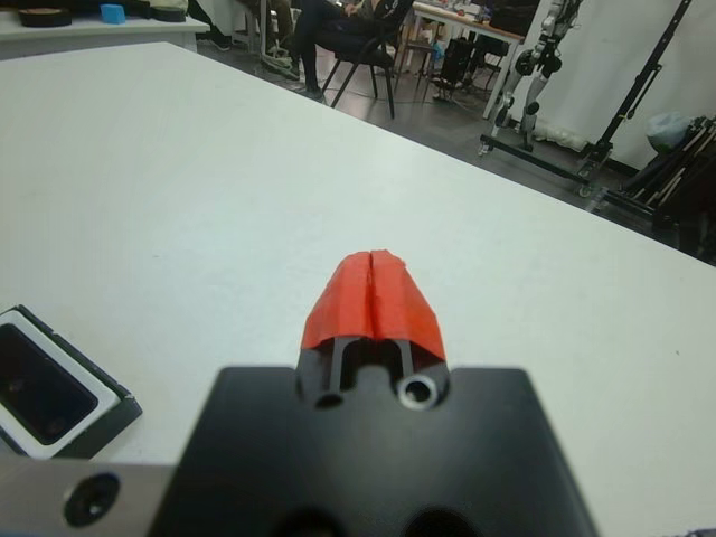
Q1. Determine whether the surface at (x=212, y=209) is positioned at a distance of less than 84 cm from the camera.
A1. yes

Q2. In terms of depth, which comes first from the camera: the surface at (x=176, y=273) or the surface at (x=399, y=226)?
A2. The surface at (x=176, y=273) sits closer.

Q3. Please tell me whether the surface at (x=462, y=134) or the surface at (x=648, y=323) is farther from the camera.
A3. That's the surface at (x=462, y=134).

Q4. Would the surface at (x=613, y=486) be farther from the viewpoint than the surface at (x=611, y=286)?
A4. no

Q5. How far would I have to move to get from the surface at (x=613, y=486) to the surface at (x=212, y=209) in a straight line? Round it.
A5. Just about 39 cm.

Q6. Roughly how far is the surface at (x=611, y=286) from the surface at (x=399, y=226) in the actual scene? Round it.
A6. Somewhere around 24 cm.

